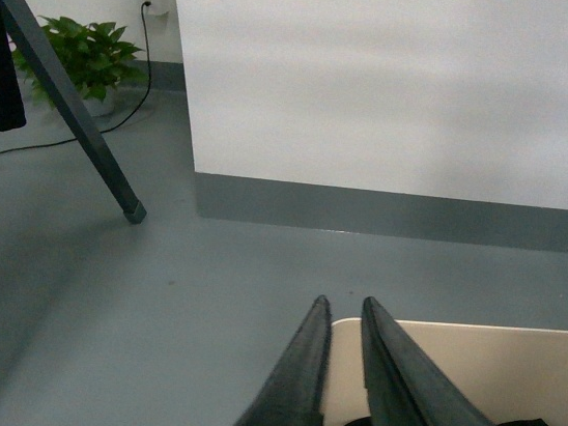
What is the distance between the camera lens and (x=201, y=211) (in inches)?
39.89

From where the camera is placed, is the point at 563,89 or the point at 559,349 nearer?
the point at 559,349

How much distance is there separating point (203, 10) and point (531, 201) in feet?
2.440

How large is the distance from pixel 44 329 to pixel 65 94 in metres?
0.409

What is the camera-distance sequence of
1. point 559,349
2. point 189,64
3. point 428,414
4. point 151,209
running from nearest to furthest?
point 428,414 < point 559,349 < point 189,64 < point 151,209

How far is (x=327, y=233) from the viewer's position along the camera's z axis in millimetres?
970

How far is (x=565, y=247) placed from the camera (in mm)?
894

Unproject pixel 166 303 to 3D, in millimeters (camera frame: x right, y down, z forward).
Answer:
(-222, 171, 785)

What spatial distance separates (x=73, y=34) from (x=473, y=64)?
1342mm

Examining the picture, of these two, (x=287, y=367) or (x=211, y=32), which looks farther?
(x=211, y=32)

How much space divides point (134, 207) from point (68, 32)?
34.41 inches

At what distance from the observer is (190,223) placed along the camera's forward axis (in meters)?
1.007

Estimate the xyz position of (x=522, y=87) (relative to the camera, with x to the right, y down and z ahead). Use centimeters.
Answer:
(42.4, -22.3, 72.2)

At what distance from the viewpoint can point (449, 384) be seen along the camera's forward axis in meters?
0.068

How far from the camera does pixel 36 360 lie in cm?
67.6

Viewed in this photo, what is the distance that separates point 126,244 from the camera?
0.934m

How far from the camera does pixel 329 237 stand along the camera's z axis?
37.68 inches

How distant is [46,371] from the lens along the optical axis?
0.659 metres

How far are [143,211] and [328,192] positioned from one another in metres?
0.454

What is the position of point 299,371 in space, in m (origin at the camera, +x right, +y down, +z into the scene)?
(0.003, 0.028, 0.071)

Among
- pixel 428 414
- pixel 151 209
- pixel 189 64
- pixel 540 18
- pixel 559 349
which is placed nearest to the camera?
pixel 428 414

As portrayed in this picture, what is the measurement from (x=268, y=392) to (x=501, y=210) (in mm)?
929

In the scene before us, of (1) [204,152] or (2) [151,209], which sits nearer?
(1) [204,152]
